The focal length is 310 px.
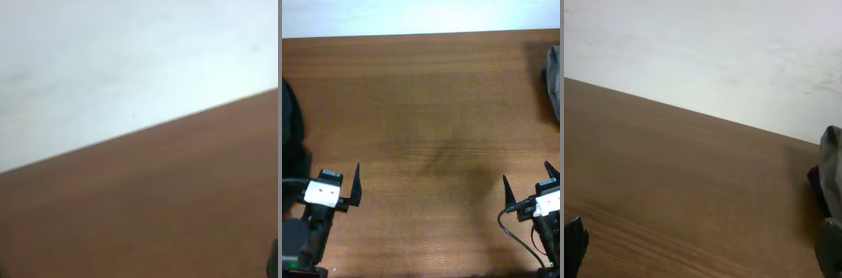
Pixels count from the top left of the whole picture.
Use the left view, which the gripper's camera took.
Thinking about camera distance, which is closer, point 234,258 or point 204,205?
point 234,258

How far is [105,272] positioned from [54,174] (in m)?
0.252

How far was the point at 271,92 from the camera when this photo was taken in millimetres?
659

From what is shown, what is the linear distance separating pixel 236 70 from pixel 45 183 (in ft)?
1.428

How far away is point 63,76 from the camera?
0.554 meters

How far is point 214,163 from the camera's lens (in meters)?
0.482

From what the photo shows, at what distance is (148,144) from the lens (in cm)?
57.3

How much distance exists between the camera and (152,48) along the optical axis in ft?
1.879

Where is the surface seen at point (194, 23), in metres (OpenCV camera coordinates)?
(0.102, -0.213, 0.572)

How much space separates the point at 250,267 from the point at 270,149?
22.5 centimetres

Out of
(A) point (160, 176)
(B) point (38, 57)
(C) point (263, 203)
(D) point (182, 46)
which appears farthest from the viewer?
(D) point (182, 46)

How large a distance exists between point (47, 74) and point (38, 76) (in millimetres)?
17

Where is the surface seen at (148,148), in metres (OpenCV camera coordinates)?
(0.015, 0.017, 0.559)

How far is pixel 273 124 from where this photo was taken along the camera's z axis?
0.545m

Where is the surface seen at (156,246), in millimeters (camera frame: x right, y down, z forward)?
(20, 128, 360)

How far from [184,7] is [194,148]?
253 millimetres

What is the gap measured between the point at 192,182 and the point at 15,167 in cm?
35.6

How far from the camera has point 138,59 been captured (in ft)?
1.885

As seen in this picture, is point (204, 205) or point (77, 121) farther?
point (77, 121)

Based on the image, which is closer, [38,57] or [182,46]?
[38,57]

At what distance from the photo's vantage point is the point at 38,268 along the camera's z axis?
36.2 cm

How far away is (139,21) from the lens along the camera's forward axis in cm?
54.7

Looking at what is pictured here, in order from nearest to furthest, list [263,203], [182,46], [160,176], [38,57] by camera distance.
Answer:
[263,203], [160,176], [38,57], [182,46]
